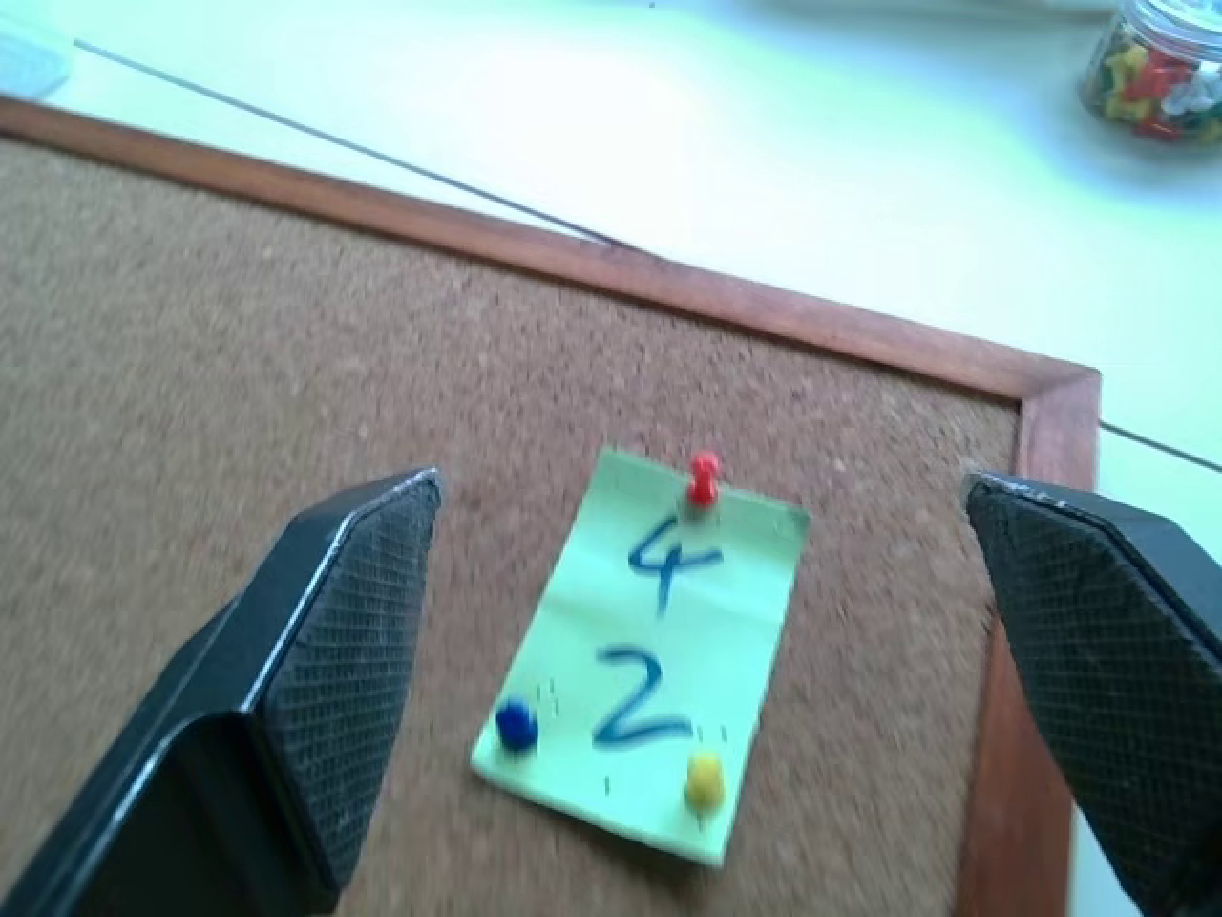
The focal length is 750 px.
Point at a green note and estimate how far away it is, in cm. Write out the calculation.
Position in the image: (642, 663)
Endpoints: (593, 821), (696, 511)
Span in pixels = √((696 − 593)² + (821 − 511)²) = 327 px
Physical span ≈ 7.0 cm
Depth = focal length × physical span ÷ span in pixels = 750 × 7.0 ÷ 327 = 16.1 cm
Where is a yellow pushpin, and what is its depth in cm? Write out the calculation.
Position in the image: (707, 784)
Endpoints: (704, 753), (704, 810)
Span in pixels = 810 − 753 = 57 px
Physical span ≈ 1.0 cm
Depth = focal length × physical span ÷ span in pixels = 750 × 1.0 ÷ 57 = 13.2 cm
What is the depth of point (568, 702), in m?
0.152
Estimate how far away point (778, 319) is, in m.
0.206
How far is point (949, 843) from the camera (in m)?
0.137
